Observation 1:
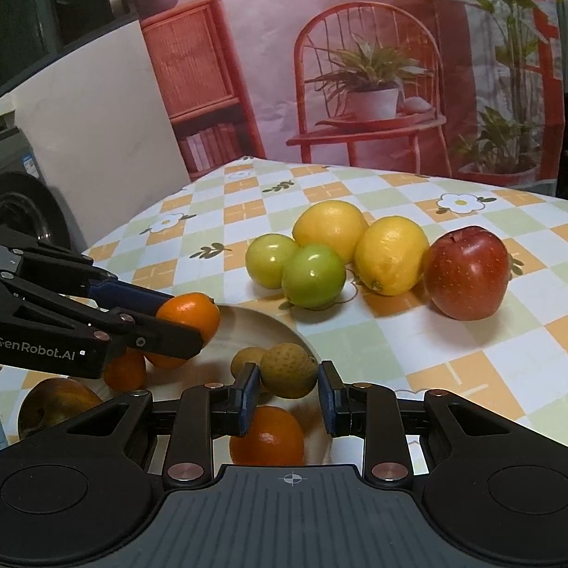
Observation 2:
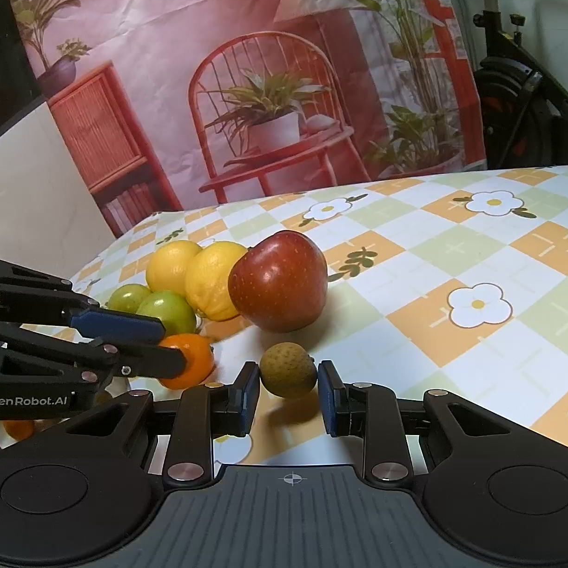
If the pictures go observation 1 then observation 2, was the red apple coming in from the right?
Yes
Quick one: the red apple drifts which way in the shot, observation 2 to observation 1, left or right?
Right
